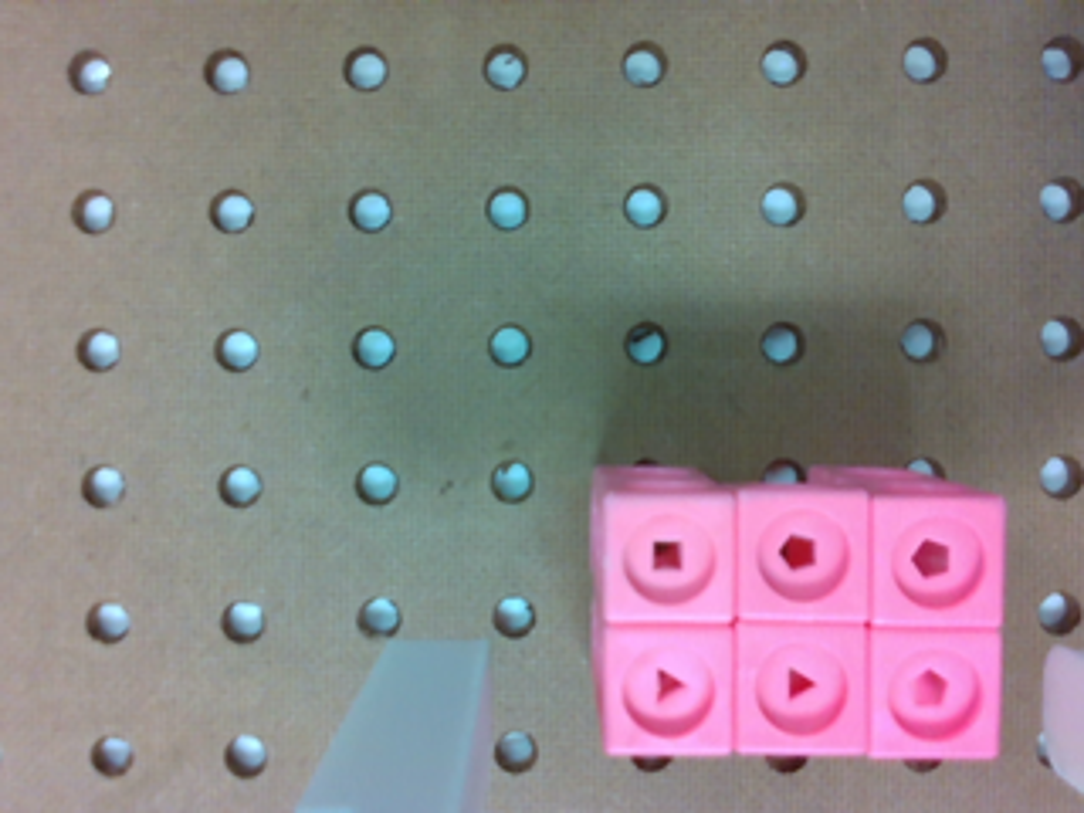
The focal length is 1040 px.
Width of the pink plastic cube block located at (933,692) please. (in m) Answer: 0.019 m.
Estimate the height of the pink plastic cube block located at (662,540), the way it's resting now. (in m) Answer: 0.041 m.
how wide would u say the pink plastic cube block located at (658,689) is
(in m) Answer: 0.019 m.
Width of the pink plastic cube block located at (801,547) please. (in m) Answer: 0.018 m.
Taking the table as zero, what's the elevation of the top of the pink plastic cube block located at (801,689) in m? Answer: 0.041 m.
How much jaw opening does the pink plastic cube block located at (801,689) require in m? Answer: 0.019 m.
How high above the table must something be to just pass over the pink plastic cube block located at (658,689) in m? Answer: 0.041 m.
